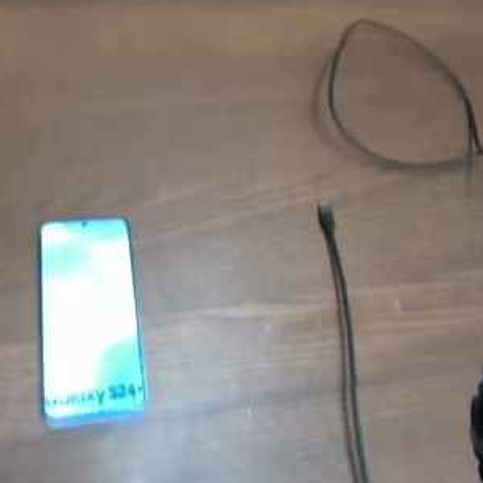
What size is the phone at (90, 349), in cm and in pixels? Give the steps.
Actual size ≈ 16.0 cm
Endpoints: (81, 221), (96, 421)
Size in pixels = √((96 − 81)² + (421 − 221)²) = 201 px
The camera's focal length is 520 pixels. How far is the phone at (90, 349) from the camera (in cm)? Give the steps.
Distance = focal length × actual size ÷ size in pixels = 520 × 16.0 ÷ 201 = 41.4 cm
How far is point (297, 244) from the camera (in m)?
0.475
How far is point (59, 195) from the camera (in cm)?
45.8
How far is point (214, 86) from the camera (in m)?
0.545
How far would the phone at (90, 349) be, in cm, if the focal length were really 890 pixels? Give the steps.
Distance = focal length × actual size ÷ size in pixels = 890 × 16.0 ÷ 201 = 70.8 cm
